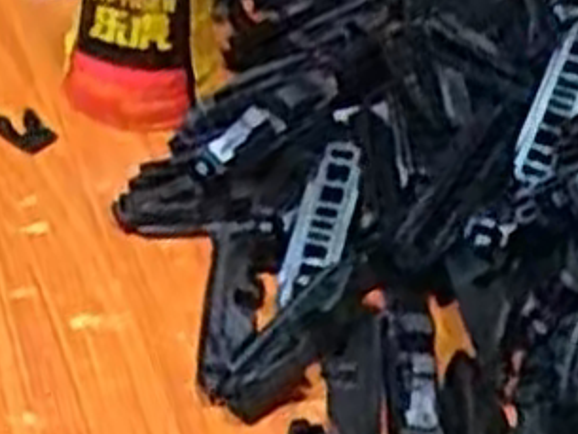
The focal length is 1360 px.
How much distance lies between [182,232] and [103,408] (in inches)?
3.71

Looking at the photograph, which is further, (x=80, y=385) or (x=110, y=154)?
(x=110, y=154)

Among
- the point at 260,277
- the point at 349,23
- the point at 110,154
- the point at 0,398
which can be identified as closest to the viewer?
the point at 0,398

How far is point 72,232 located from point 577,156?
0.20 m

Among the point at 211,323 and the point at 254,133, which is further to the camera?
the point at 254,133

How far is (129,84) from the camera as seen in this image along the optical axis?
1.965 ft

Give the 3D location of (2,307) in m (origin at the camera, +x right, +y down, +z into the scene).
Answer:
(-0.110, 0.035, 0.519)

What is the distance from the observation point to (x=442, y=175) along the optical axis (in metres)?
0.56

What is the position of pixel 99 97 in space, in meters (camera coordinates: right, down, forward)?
(-0.085, -0.053, 0.606)

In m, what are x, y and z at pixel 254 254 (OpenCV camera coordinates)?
(-0.014, 0.015, 0.542)

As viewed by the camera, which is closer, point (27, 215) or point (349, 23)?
point (27, 215)

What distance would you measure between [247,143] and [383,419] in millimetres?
139

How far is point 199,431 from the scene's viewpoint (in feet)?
1.59

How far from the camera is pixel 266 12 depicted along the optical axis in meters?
0.70

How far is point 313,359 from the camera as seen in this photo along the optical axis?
0.50 m

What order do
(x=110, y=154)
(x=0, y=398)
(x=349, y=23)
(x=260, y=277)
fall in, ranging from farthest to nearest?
(x=349, y=23) → (x=110, y=154) → (x=260, y=277) → (x=0, y=398)

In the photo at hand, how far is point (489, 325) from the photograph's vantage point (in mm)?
510

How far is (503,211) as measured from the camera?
1.738ft

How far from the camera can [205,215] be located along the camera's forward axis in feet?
1.82

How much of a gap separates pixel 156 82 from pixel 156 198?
6.6cm

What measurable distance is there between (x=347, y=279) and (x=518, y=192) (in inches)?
2.88

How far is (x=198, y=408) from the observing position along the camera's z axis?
491mm
